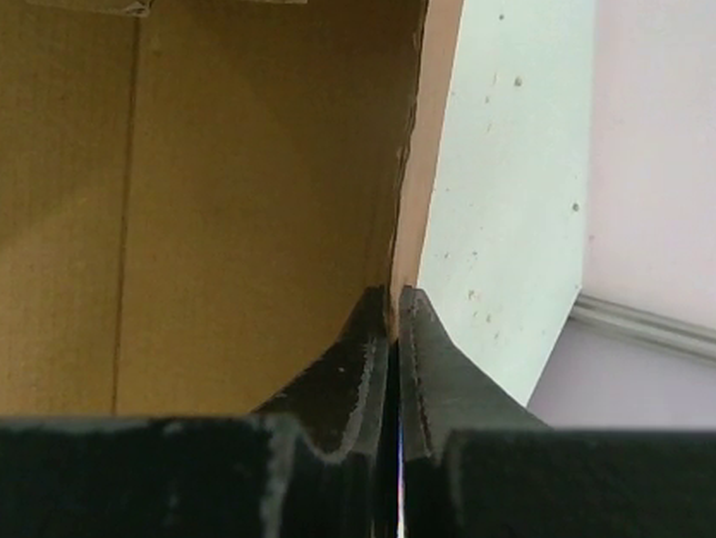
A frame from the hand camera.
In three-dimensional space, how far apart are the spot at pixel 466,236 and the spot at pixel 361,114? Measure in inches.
roughly 10.4 in
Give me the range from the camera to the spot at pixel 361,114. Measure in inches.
7.0 in from the camera.
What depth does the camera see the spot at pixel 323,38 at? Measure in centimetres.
Looks like 17.8 cm.
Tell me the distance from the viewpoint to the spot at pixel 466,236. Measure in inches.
Somewhere near 17.0 in.
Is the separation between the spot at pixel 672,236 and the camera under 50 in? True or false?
True
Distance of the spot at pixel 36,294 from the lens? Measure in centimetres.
Looks like 20.0 cm.
